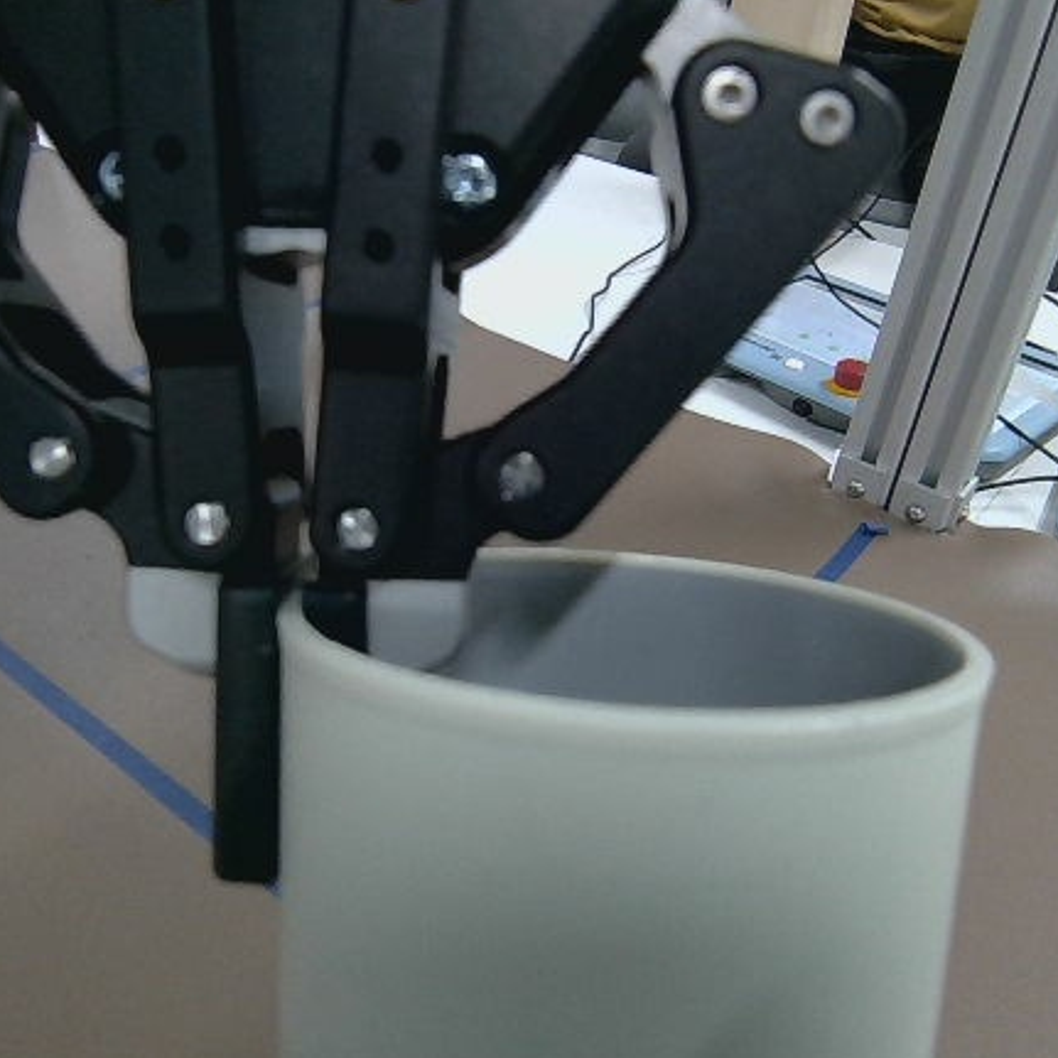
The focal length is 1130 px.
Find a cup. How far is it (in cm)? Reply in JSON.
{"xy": [619, 845], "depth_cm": 10.8}
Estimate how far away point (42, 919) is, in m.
0.370
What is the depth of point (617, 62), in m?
0.125
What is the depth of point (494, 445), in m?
0.132
